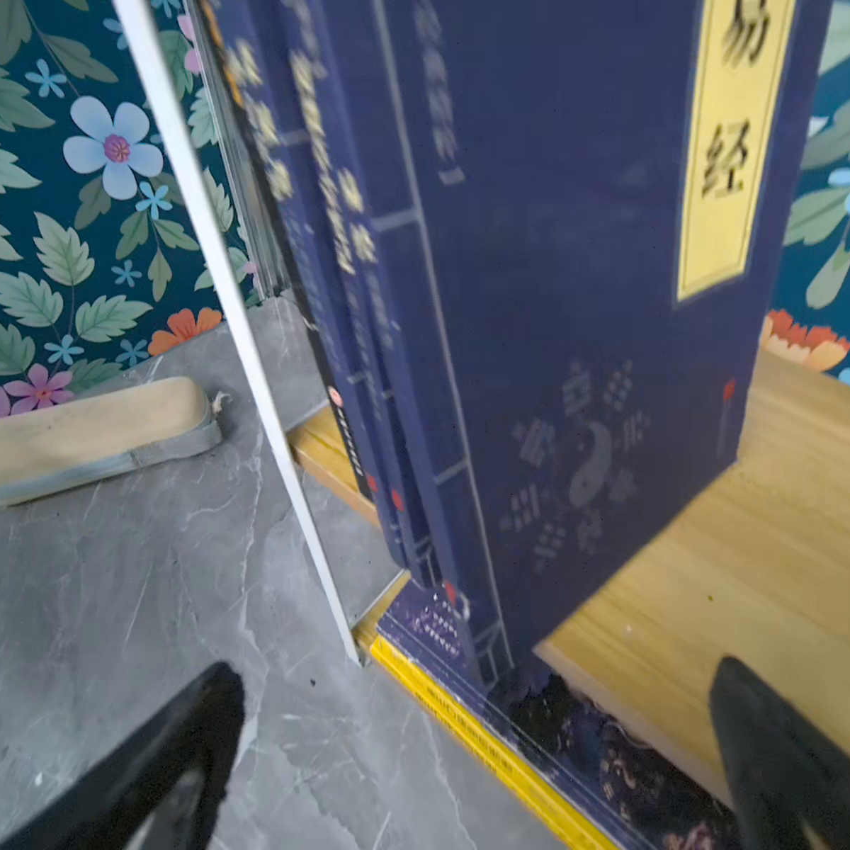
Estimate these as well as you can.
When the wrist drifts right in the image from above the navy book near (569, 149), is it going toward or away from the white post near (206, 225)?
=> away from
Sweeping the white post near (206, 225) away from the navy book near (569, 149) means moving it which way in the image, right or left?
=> left
